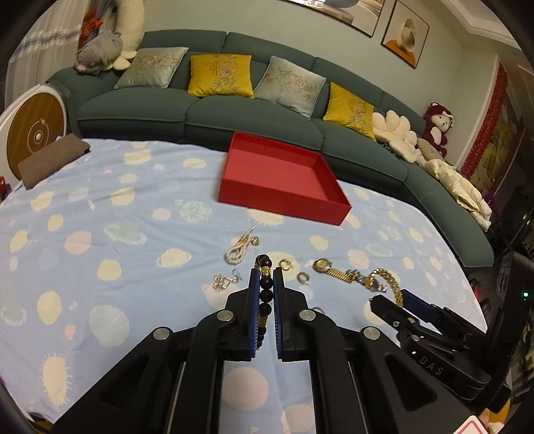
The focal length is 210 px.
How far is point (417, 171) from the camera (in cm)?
117.4
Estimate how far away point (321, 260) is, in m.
0.301
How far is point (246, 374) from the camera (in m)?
0.165
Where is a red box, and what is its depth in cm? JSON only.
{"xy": [269, 175], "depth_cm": 46.1}
